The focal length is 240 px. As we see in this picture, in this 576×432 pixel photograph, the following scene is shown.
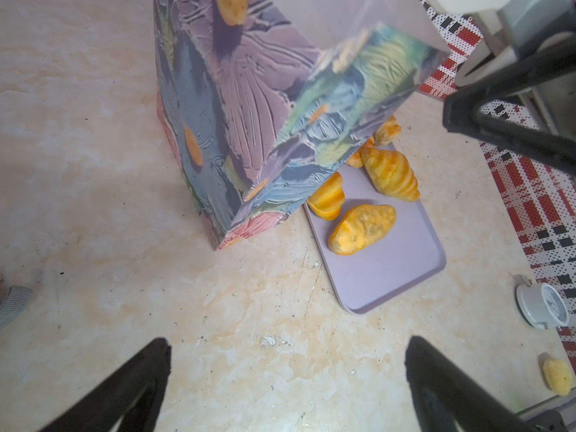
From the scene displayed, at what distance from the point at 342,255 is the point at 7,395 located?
1.244ft

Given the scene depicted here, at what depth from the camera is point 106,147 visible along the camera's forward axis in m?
0.302

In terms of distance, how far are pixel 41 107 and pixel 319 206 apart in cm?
36.8

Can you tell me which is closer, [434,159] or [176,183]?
[176,183]

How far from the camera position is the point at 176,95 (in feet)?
0.787

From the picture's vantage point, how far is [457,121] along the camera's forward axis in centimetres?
11.8

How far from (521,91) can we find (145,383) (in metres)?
0.182

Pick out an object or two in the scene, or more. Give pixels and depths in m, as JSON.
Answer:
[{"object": "tray", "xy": [397, 269], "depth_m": 0.421}]

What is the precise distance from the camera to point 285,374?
0.975ft

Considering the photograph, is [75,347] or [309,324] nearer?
[75,347]

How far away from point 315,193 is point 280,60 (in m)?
0.254

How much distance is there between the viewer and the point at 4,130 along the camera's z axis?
0.874ft

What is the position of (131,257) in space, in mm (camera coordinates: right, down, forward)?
(-176, 43, 275)

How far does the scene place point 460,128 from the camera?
0.390 ft

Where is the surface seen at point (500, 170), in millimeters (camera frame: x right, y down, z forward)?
(637, -128, 724)

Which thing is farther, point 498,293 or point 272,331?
point 498,293

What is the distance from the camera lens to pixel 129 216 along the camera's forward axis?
28.8 centimetres

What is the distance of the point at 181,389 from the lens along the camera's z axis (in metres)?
0.253
